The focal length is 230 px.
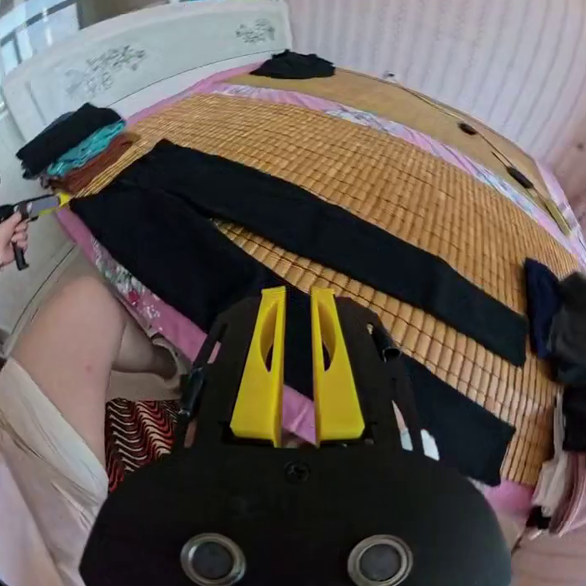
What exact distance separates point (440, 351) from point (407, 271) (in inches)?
6.12

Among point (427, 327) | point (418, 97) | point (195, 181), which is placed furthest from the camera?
point (418, 97)

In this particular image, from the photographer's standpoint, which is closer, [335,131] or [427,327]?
[427,327]

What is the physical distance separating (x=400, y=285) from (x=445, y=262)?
13.2 cm

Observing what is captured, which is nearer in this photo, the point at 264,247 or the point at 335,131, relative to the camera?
the point at 264,247

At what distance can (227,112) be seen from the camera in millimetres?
731

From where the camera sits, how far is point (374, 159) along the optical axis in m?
0.596

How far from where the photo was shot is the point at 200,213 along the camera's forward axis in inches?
18.29

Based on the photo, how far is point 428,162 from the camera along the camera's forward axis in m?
0.626

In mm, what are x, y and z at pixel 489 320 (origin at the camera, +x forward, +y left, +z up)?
(358, -383, -55)

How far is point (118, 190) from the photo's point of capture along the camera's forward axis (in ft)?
1.647

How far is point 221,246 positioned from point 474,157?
106.6 centimetres

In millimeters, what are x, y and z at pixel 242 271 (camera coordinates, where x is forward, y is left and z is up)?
(384, 84, 36)

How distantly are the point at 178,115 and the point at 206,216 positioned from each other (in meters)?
0.702

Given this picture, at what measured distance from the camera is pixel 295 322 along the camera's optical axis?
13.74 inches

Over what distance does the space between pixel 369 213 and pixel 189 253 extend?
0.385m

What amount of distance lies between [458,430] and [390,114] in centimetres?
116.4

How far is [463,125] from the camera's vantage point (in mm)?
910

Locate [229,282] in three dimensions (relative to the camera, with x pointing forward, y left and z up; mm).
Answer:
(376, 104, 18)

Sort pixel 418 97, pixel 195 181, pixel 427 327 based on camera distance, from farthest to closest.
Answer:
pixel 418 97 > pixel 195 181 > pixel 427 327

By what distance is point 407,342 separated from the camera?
0.348m

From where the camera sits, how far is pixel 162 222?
1.448 ft

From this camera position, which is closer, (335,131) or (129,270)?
(129,270)
